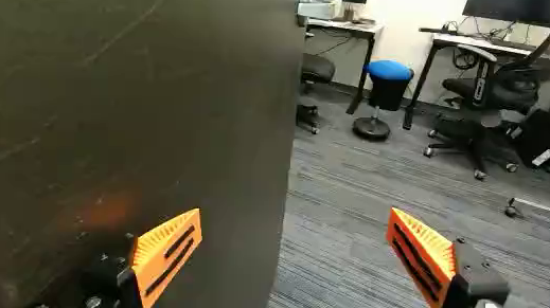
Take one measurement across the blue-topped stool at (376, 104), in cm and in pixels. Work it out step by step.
Actual span ≈ 60.4 cm
Endpoints: (363, 137), (394, 62)
Apparent span = √((394 - 363)² + (137 - 62)²) = 81 px
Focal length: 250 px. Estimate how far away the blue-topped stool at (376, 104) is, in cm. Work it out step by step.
Depth = focal length · actual span / apparent span = 250 · 60.4 / 81 = 186.4 cm
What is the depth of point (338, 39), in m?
2.78
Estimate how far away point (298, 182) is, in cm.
158.3
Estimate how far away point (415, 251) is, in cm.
14.3
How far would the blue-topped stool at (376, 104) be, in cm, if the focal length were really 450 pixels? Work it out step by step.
Depth = focal length · actual span / apparent span = 450 · 60.4 / 81 = 335.6 cm
